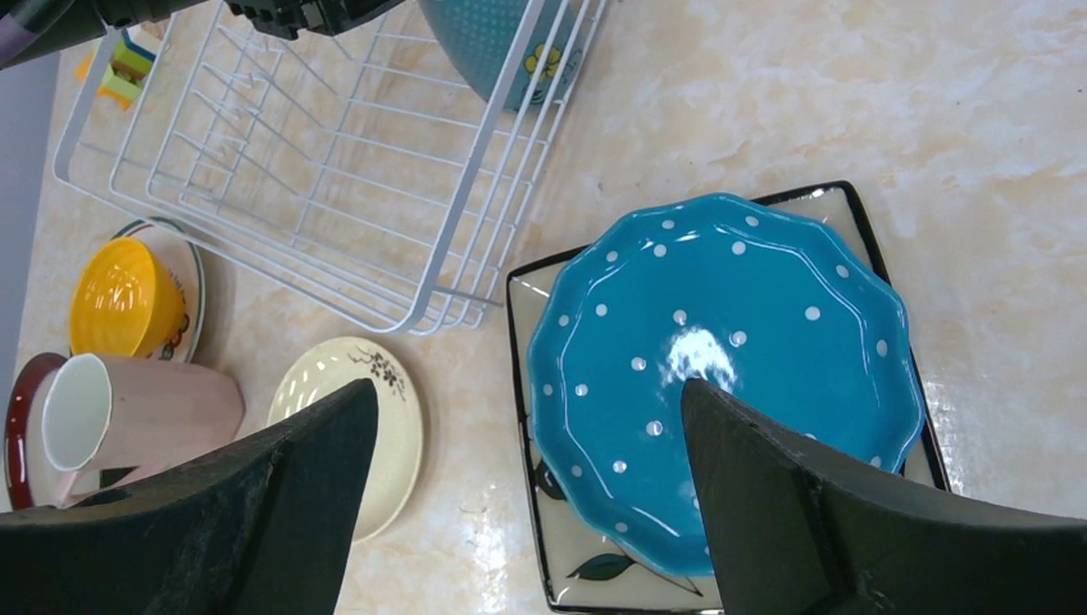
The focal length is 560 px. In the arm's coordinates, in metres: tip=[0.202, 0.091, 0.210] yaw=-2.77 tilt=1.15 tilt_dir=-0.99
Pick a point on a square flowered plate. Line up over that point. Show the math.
Square flowered plate: at (603, 564)
Going straight down, the gripper lands at: (677, 417)
Error right in the picture ≈ -0.043 m
Error up in the picture ≈ -0.083 m
Picture right, in the arm's axes = (cos(yaw), sin(yaw)) = (cos(-2.77), sin(-2.77)) = (-0.932, -0.363)
Picture up, in the arm's axes = (-sin(yaw), cos(yaw)) = (0.363, -0.932)
Move = error right × picture right + error up × picture up = -0.043 × (-0.932, -0.363) + (-0.083) × (0.363, -0.932) = (0.010, 0.093) m
New position = tip + move = (0.202, 0.091) + (0.010, 0.093) = (0.212, 0.184) m
Length of the move = √(0.010² + 0.093²) = 0.094 m
Already lined up (within 0.02 m)? 0.094 ≥ 0.02, so no
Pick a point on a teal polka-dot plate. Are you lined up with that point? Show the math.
Teal polka-dot plate: at (732, 372)
Going straight down, the gripper lands at: (677, 417)
Error right in the picture ≈ 0.037 m
Error up in the picture ≈ 0.022 m
Picture right, in the arm's axes = (cos(yaw), sin(yaw)) = (cos(-2.77), sin(-2.77)) = (-0.932, -0.363)
Picture up, in the arm's axes = (-sin(yaw), cos(yaw)) = (0.363, -0.932)
Move = error right × picture right + error up × picture up = 0.037 × (-0.932, -0.363) + 0.022 × (0.363, -0.932) = (-0.026, -0.034) m
New position = tip + move = (0.202, 0.091) + (-0.026, -0.034) = (0.176, 0.057) m
Length of the move = √((-0.026)² + (-0.034)²) = 0.043 m
Lined up (within 0.02 m)? 0.043 ≥ 0.02, so no
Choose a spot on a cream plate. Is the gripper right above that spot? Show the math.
Cream plate: at (396, 442)
Going straight down, the gripper lands at: (677, 417)
Error right in the picture ≈ -0.200 m
Error up in the picture ≈ -0.015 m
Picture right, in the arm's axes = (cos(yaw), sin(yaw)) = (cos(-2.77), sin(-2.77)) = (-0.932, -0.363)
Picture up, in the arm's axes = (-sin(yaw), cos(yaw)) = (0.363, -0.932)
Move = error right × picture right + error up × picture up = -0.200 × (-0.932, -0.363) + (-0.015) × (0.363, -0.932) = (0.181, 0.087) m
New position = tip + move = (0.202, 0.091) + (0.181, 0.087) = (0.383, 0.178) m
Length of the move = √(0.181² + 0.087²) = 0.201 m
Lined up (within 0.02 m)? 0.201 ≥ 0.02, so no
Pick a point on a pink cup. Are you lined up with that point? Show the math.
Pink cup: at (141, 410)
Going straight down, the gripper lands at: (677, 417)
Error right in the picture ≈ -0.357 m
Error up in the picture ≈ 0.005 m
Picture right, in the arm's axes = (cos(yaw), sin(yaw)) = (cos(-2.77), sin(-2.77)) = (-0.932, -0.363)
Picture up, in the arm's axes = (-sin(yaw), cos(yaw)) = (0.363, -0.932)
Move = error right × picture right + error up × picture up = -0.357 × (-0.932, -0.363) + 0.005 × (0.363, -0.932) = (0.335, 0.125) m
New position = tip + move = (0.202, 0.091) + (0.335, 0.125) = (0.537, 0.216) m
Length of the move = √(0.335² + 0.125²) = 0.358 m
Lined up (within 0.02 m)? 0.358 ≥ 0.02, so no
